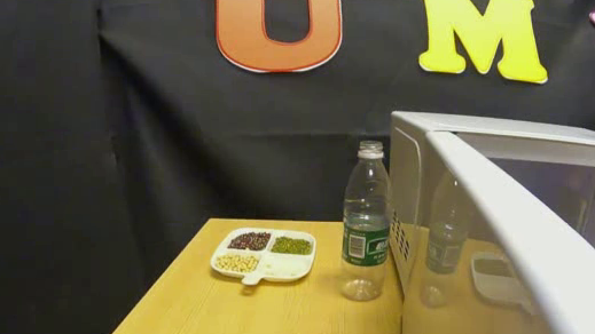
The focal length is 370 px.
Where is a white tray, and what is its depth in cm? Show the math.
Location: (281, 267)
Endpoints: (212, 256), (315, 256)
Span in pixels = 315 - 212 = 103 px
True span ≈ 15.4 cm
Distance from the camera = focal length * true span / span in pixels = 370 * 15.4 / 103 = 55.3 cm
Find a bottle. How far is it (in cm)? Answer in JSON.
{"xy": [368, 215], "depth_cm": 40.7}
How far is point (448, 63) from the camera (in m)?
0.643
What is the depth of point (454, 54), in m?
0.635
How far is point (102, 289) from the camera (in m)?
0.712
